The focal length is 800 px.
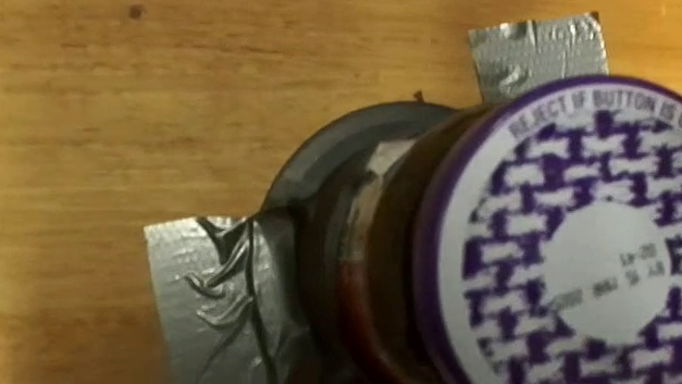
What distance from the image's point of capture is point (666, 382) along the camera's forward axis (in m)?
0.134

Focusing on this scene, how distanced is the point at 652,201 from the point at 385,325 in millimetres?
54

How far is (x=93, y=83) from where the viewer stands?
0.830ft

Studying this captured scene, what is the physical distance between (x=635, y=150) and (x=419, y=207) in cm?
3.8

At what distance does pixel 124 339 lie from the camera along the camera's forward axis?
9.76 inches

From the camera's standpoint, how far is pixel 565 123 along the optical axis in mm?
133

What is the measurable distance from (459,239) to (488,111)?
0.076 ft

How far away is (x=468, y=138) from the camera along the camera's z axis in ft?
0.437

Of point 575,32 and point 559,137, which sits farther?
point 575,32

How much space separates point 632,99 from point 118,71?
169 millimetres

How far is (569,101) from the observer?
133mm

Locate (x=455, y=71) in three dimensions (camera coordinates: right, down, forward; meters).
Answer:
(0.039, -0.040, 0.273)

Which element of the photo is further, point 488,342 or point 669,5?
point 669,5

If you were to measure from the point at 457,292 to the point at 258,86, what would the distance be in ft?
0.484

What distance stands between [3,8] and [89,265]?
8.0 cm

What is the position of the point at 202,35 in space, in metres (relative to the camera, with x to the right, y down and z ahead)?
(-0.043, -0.048, 0.259)

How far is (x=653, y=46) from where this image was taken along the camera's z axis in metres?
0.286

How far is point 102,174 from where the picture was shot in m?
0.251

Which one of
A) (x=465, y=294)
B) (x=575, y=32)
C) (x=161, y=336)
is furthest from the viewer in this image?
(x=575, y=32)

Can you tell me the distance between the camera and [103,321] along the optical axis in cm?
24.7

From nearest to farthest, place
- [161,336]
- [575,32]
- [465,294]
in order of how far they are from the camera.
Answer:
[465,294], [161,336], [575,32]

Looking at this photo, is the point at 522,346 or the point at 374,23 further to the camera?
the point at 374,23

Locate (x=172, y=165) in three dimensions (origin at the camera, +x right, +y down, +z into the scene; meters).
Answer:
(-0.052, -0.008, 0.255)
